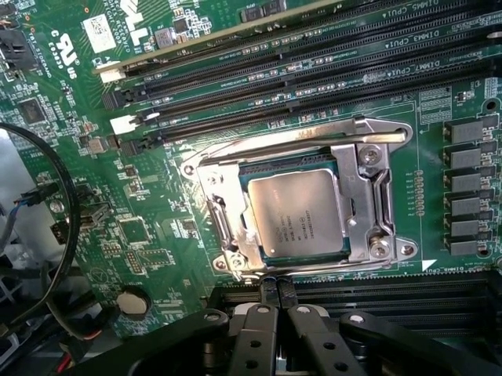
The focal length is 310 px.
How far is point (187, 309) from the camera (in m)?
0.193
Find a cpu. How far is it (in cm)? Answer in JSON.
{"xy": [300, 214], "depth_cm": 14.0}
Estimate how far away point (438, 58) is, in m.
0.111
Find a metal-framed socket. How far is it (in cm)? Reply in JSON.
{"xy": [365, 176], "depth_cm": 13.1}
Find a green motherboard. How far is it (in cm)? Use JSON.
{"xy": [150, 227], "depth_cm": 17.1}
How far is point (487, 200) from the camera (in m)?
0.129
